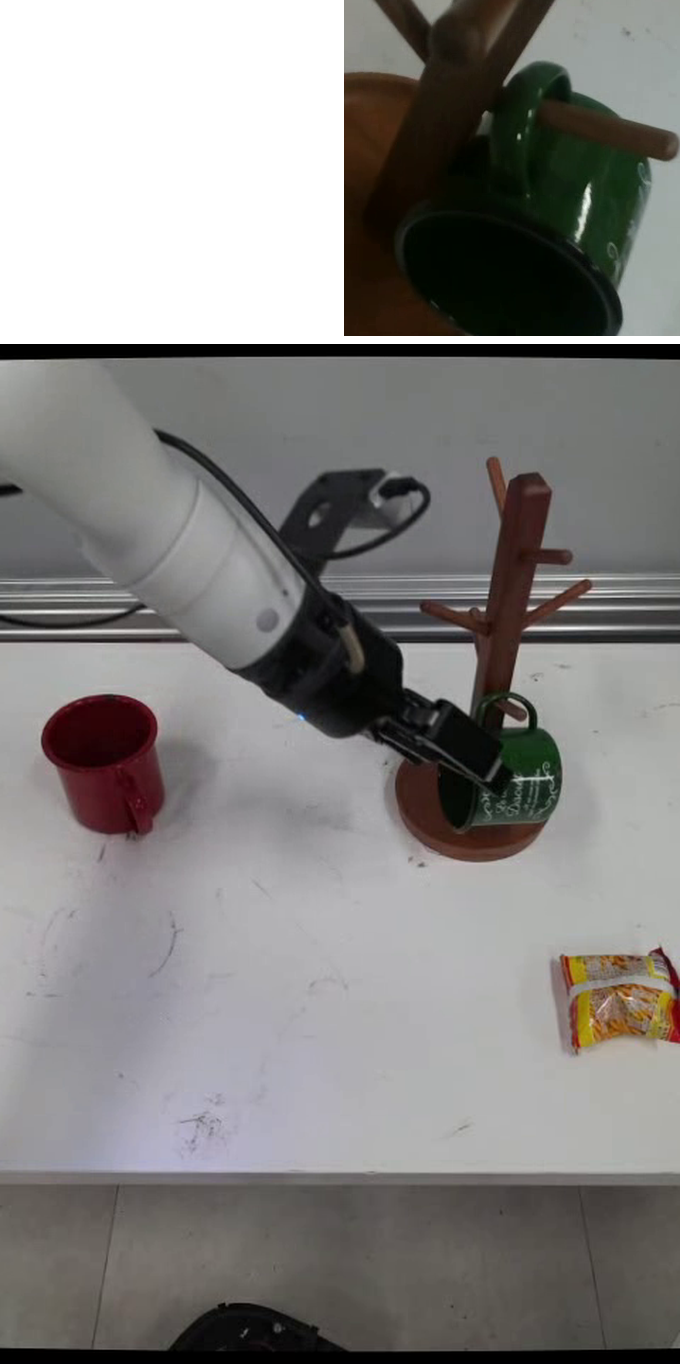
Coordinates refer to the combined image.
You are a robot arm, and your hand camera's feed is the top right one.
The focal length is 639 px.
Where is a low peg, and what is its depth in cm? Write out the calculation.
Pixel: (619, 132)
Edge pixels: (540, 111), (678, 149)
Apparent size = sqrt((678 - 540)**2 + (149 - 111)**2) = 143 px
Actual size ~ 4.6 cm
Depth = focal length * actual size / apparent size = 639 * 4.6 / 143 = 20.6 cm
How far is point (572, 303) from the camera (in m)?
0.253
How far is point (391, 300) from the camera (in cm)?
30.8
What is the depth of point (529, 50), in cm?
41.2
